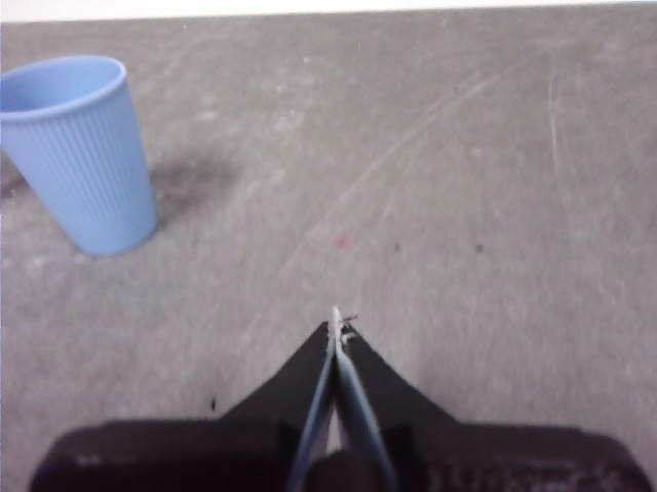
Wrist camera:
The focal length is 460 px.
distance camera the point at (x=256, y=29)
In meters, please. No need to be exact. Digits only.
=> 0.65
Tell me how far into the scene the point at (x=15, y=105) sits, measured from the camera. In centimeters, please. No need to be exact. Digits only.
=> 25
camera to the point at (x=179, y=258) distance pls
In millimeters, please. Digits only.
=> 306
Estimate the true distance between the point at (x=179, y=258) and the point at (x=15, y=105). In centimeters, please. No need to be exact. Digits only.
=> 12
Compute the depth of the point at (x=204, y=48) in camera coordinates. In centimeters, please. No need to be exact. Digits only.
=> 61
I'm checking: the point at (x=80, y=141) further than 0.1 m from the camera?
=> Yes.
